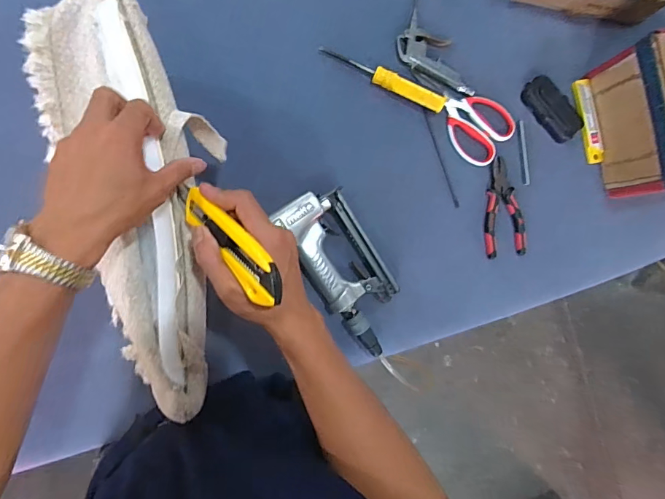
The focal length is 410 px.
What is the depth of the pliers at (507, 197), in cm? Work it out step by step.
Opposite edges: (505, 164), (515, 250)
True size across the line of sight ≈ 13.5 cm
Apparent size = √((515 − 505)² + (250 − 164)²) = 87 px
Distance = focal length × true size ÷ apparent size = 410 × 13.5 ÷ 87 = 63.6 cm
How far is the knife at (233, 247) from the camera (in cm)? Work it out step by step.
Opposite edges: (188, 189), (280, 303)
True size across the line of sight ≈ 12.3 cm
Apparent size = √((280 − 188)² + (303 − 189)²) = 146 px
Distance = focal length × true size ÷ apparent size = 410 × 12.3 ÷ 146 = 34.5 cm
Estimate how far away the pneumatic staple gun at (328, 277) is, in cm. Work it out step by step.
Opposite edges: (288, 202), (382, 354)
True size across the line of sight ≈ 25.6 cm
Apparent size = √((382 − 288)² + (354 − 202)²) = 179 px
Distance = focal length × true size ÷ apparent size = 410 × 25.6 ÷ 179 = 58.6 cm
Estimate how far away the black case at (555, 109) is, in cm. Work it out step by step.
Opposite edges: (527, 82), (575, 135)
True size across the line of sight ≈ 11.2 cm
Apparent size = √((575 − 527)² + (135 − 82)²) = 72 px
Distance = focal length × true size ÷ apparent size = 410 × 11.2 ÷ 72 = 63.8 cm
